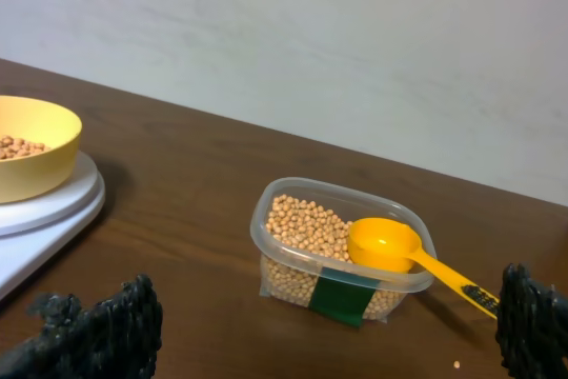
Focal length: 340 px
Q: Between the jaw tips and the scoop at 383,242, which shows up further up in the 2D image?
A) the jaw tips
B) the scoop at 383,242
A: B)
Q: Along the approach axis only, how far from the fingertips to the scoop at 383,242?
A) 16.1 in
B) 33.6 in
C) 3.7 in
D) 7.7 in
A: D)
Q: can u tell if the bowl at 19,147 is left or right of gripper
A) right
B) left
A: B)
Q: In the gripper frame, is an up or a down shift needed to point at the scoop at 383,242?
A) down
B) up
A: A)
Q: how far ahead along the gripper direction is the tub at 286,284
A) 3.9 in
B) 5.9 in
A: B)
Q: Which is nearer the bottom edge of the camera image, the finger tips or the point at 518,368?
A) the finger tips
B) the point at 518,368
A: B)
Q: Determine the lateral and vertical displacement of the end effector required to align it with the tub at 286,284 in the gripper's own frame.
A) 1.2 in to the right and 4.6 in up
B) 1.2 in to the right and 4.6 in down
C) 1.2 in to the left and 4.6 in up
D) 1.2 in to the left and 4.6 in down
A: D)
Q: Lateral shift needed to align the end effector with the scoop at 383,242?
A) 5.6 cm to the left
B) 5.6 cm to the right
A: B)
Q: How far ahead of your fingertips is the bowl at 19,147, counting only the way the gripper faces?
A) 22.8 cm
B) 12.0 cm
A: A)
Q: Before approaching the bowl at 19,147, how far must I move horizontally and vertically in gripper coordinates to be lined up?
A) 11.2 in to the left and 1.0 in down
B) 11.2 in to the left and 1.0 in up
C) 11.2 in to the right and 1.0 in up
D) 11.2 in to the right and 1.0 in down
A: A)
